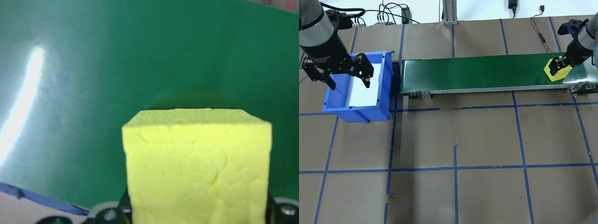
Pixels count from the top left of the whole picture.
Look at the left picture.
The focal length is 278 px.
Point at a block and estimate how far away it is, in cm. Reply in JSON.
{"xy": [199, 164], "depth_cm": 11.6}
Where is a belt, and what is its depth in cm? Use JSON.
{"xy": [98, 58], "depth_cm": 16.8}
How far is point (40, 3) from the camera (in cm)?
16.9
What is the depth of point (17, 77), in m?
0.172
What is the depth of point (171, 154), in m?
0.117
